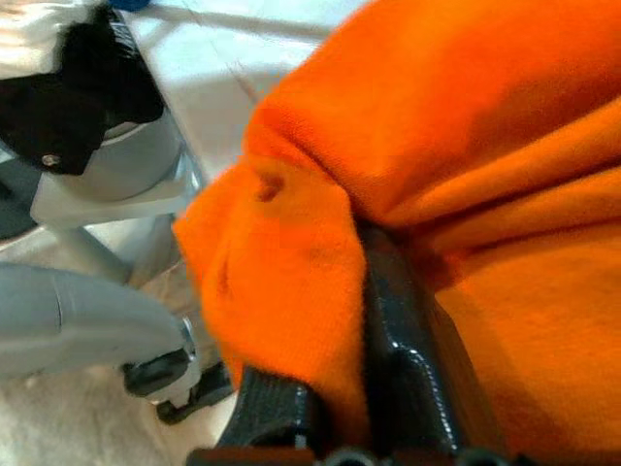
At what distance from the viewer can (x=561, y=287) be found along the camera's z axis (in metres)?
0.075

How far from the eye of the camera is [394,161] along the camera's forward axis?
78mm

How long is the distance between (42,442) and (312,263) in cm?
99.3

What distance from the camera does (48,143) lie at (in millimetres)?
482

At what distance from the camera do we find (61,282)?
1.375ft

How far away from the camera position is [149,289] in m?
0.926

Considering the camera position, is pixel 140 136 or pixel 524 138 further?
pixel 140 136

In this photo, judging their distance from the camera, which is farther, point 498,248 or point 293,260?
point 498,248

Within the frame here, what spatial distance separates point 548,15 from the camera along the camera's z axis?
0.070 m

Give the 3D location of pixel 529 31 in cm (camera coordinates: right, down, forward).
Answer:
(3.9, -3.5, 7.1)

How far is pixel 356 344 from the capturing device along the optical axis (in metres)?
0.056

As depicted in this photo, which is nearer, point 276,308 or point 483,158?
point 276,308

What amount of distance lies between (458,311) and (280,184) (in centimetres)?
4.6

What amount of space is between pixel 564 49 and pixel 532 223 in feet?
0.105

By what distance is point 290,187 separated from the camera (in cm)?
7.7

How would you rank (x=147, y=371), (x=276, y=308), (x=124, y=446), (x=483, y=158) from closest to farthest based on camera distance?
(x=276, y=308)
(x=483, y=158)
(x=147, y=371)
(x=124, y=446)

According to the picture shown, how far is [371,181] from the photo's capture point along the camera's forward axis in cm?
7.9

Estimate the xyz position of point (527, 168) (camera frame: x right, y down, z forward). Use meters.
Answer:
(0.041, -0.011, 0.074)

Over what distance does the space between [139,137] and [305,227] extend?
2.013 feet

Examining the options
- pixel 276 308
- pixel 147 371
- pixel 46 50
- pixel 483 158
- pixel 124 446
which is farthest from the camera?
pixel 124 446

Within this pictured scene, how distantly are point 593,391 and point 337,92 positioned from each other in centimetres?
7.4

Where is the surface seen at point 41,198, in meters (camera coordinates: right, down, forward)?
(-0.498, -0.051, 0.733)

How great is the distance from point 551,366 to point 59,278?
1.548ft
